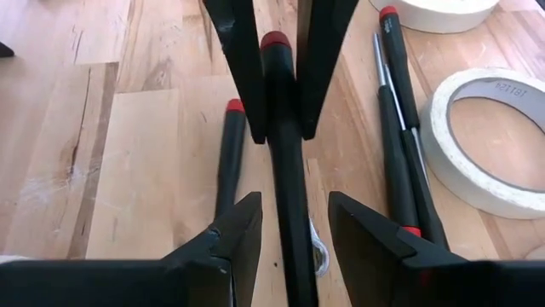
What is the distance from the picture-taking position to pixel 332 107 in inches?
7.55

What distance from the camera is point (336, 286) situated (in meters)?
0.141

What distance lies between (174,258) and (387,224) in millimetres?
54

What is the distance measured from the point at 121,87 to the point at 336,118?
15.5cm

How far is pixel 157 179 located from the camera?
166 mm

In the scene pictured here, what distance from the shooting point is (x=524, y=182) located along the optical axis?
168mm

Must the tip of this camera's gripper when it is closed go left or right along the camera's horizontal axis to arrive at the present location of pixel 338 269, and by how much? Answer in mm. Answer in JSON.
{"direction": "right", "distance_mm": 23}

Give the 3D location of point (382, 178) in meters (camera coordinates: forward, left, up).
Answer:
(0.168, -0.066, -0.014)

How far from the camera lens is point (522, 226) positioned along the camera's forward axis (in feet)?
0.512

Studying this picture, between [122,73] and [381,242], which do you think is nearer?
[381,242]

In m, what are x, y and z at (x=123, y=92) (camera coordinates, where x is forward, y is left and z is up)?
(0.195, 0.107, 0.045)

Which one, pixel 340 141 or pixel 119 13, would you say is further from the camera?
pixel 119 13

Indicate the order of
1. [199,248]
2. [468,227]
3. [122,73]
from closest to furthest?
[199,248]
[468,227]
[122,73]

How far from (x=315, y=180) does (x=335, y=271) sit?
52 millimetres

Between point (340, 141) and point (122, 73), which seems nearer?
point (340, 141)

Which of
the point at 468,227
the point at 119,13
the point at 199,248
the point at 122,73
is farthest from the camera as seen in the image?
the point at 119,13

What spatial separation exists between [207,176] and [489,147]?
182 millimetres

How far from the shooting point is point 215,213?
155 millimetres

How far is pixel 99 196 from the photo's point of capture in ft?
0.527

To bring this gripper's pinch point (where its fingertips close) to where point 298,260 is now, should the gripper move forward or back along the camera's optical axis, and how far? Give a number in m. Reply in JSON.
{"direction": "back", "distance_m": 0.027}

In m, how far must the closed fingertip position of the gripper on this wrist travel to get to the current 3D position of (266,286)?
0.059

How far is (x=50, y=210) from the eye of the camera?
157 millimetres

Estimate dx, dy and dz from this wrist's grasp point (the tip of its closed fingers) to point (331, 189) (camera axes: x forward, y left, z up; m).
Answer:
(0.055, -0.024, -0.001)

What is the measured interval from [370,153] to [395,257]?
122 millimetres

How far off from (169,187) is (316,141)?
95 mm

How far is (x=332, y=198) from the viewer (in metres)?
0.106

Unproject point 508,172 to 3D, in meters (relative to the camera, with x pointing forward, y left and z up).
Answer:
(0.171, -0.147, -0.010)
